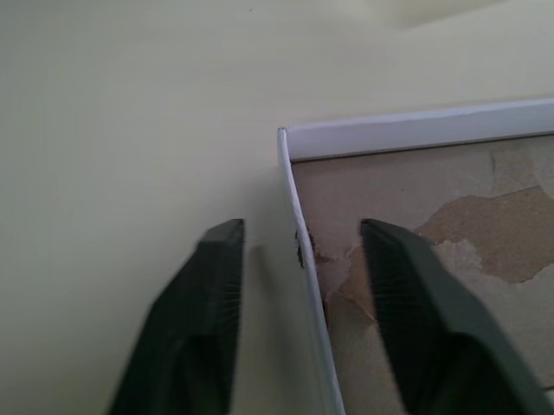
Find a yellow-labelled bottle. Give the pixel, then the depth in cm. I don't see any yellow-labelled bottle in this image.
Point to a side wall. x=299, y=217
